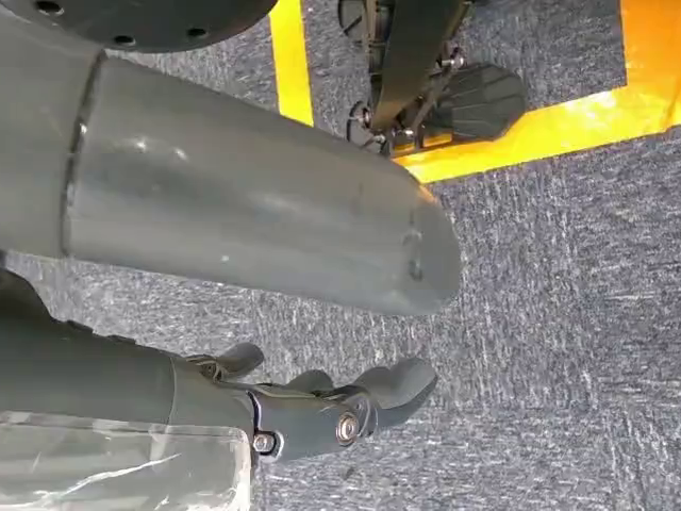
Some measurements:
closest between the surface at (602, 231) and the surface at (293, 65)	surface at (602, 231)
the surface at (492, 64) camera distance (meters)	0.58
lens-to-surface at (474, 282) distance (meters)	0.60
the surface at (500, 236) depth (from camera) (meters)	0.59
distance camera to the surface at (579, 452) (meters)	0.55
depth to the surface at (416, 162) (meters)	0.63
